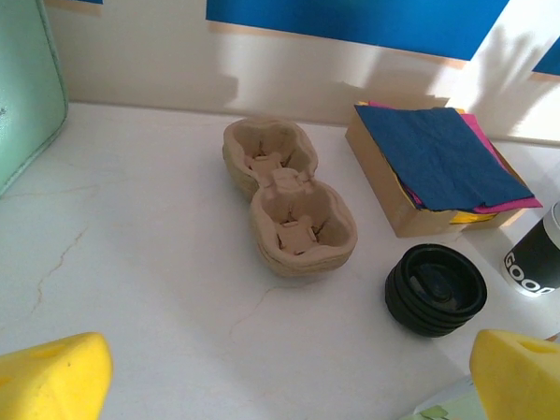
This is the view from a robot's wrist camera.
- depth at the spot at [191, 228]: 43 centimetres
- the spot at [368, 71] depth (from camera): 58 centimetres
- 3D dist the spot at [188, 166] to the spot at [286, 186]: 15 centimetres
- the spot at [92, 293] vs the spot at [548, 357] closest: the spot at [548, 357]
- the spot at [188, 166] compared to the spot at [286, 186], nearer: the spot at [286, 186]
